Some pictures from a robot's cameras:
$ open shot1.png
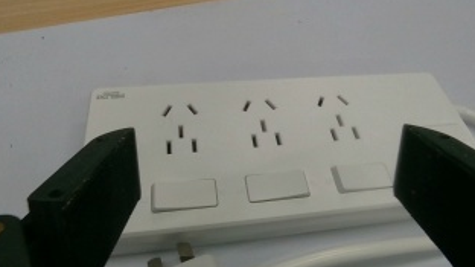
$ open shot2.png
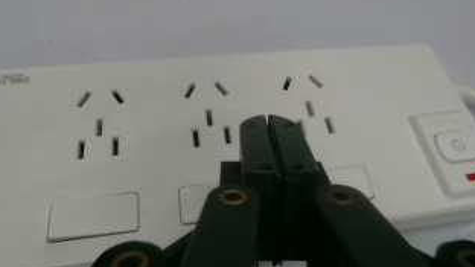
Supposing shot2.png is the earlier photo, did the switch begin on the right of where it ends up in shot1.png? no
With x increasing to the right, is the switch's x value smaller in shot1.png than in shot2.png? no
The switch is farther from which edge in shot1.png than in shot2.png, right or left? left
